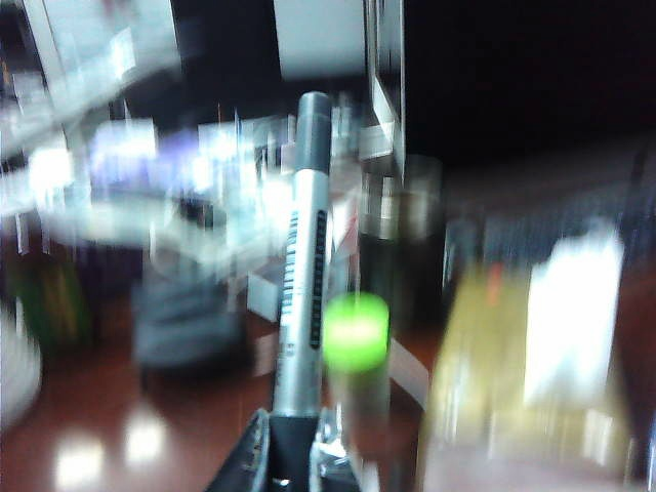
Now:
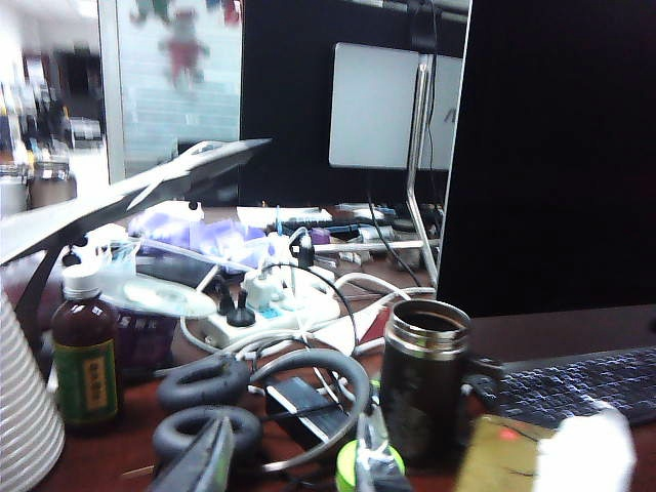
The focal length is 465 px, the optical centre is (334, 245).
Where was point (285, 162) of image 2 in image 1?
[234, 65]
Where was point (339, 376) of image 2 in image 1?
hidden
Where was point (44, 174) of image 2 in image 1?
out of view
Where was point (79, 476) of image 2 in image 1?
[64, 399]
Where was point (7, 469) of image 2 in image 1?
out of view
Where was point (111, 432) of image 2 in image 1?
[92, 354]
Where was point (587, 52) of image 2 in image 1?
out of view
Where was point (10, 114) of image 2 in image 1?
out of view
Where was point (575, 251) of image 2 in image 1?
[548, 94]
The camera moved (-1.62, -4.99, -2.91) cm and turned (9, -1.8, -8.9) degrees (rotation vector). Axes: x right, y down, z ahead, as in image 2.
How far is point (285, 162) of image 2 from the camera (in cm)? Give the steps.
In image 1: (234, 65)
Lens distortion: small
Corrected for the turn = (234, 65) rotated by (-9, 1.8, 8.9) degrees = (276, 134)
Disparity in y = 134 - 162 = -28 px
Pixels from centre = 134 - 245 = -111 px
Depth = (focal length * move down - pixels from centre * move ahead) / disparity = (465 * (-4.99) - (-111) * (-2.91)) / (-28) = (-2320.35 - 323.01) / (-28) = -2643.36 / (-28) = 94.4 cm
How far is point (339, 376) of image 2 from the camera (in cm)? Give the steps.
In image 1: hidden, so can't triangulate
Depth ≈ 56.2 cm
